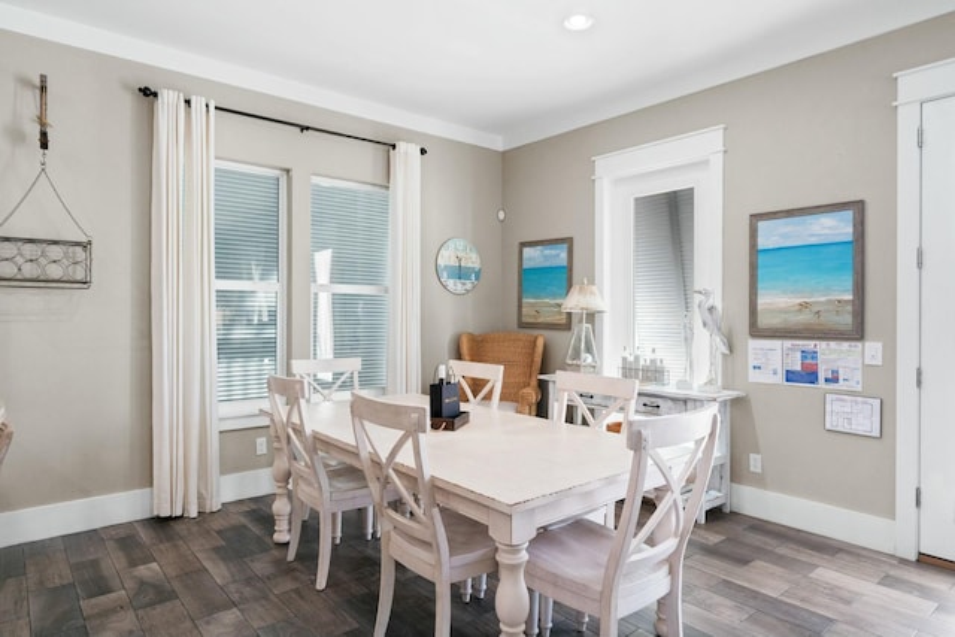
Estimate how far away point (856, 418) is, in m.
3.146
